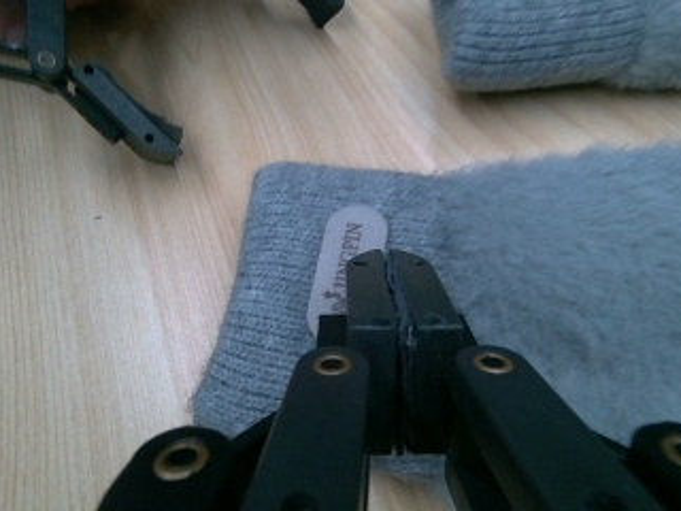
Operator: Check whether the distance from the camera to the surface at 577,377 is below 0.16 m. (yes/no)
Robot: yes
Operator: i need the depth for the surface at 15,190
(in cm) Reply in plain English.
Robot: Measured from the camera, the surface at 15,190 is 18.0 cm away.
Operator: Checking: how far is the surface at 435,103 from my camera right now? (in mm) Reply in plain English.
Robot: The estimated depth of the surface at 435,103 from the camera is 180 mm.
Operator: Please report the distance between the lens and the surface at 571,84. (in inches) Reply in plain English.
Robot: The surface at 571,84 lies at roughly 7.0 in from the camera.
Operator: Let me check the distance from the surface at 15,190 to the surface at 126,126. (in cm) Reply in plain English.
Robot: The distance separating the surface at 15,190 and the surface at 126,126 is roughly 5.9 cm.
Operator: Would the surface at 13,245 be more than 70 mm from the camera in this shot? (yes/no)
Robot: yes
